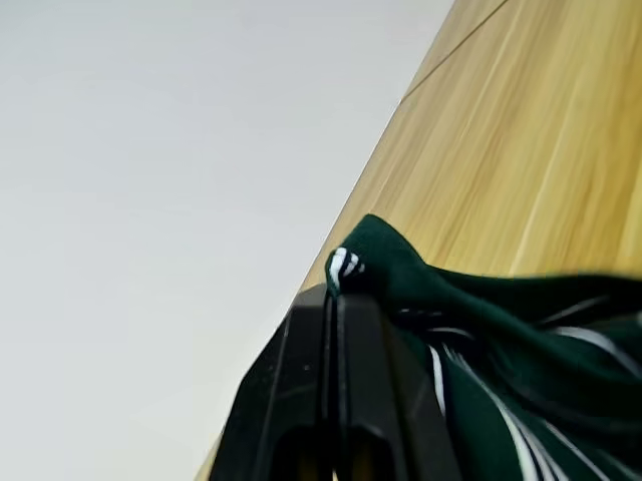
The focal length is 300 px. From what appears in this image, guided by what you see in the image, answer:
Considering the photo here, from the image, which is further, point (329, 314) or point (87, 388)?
point (87, 388)

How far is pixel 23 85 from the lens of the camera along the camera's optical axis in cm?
65.4

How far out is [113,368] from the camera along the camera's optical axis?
716 millimetres

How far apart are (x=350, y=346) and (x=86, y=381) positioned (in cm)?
87.8

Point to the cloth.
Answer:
(377, 262)

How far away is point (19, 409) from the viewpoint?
637 mm

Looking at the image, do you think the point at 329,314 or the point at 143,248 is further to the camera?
the point at 143,248

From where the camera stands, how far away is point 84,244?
694 mm

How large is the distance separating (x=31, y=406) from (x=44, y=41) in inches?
32.25

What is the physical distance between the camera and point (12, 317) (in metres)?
0.635

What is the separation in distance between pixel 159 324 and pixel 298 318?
2.659ft

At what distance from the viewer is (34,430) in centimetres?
64.9

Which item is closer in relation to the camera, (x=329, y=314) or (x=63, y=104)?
(x=329, y=314)

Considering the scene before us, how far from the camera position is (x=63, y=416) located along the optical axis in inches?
26.50

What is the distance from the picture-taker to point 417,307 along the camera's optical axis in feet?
0.312

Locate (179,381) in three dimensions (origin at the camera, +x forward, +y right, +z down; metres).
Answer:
(0.775, -0.374, 0.311)

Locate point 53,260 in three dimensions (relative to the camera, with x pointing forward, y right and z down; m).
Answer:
(0.669, -0.602, 0.002)

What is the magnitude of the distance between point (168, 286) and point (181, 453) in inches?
16.94
